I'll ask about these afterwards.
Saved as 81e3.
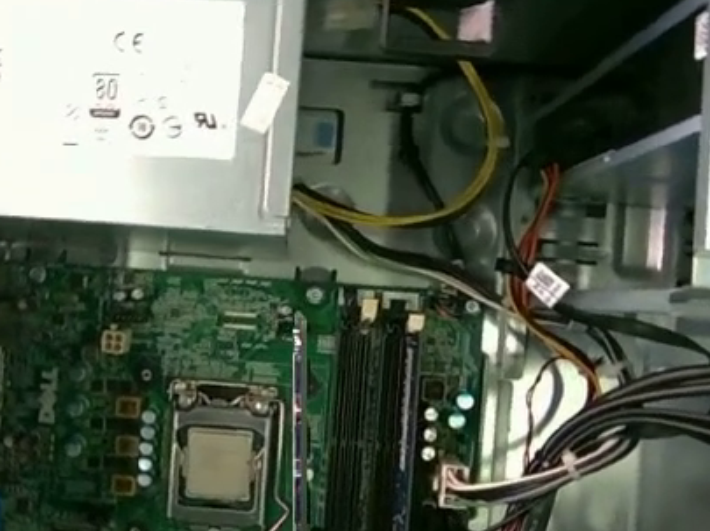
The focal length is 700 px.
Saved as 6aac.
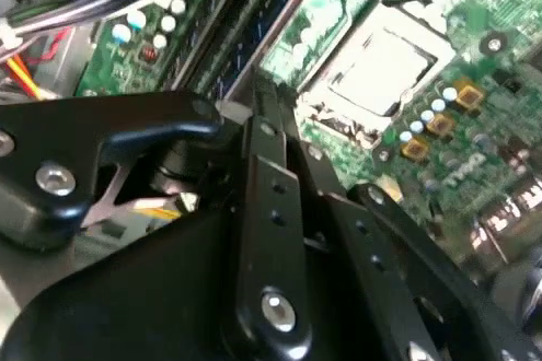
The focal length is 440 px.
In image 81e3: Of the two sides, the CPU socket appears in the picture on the left.
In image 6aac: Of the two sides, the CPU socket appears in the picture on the right.
